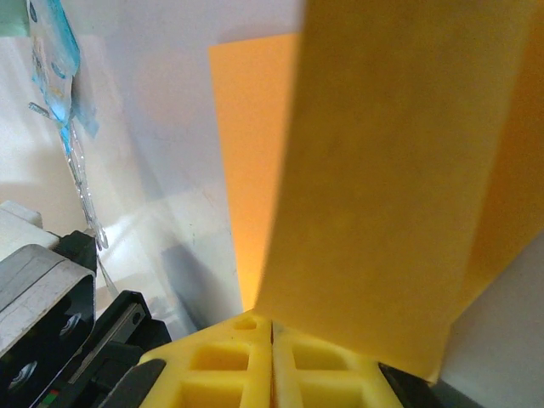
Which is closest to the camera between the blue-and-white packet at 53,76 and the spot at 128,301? Pretty sure it's the spot at 128,301.
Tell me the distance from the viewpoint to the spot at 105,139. Roughly 0.237 m from the viewpoint.
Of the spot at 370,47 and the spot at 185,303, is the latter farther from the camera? yes
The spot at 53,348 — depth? It's 0.119 m away.
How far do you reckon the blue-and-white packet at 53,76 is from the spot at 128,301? Straight line: 0.210 m.
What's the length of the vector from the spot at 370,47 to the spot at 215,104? Straight line: 0.049 m.
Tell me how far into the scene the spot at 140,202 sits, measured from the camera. About 0.207 m from the camera.
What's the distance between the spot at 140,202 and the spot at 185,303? Roughly 0.067 m.
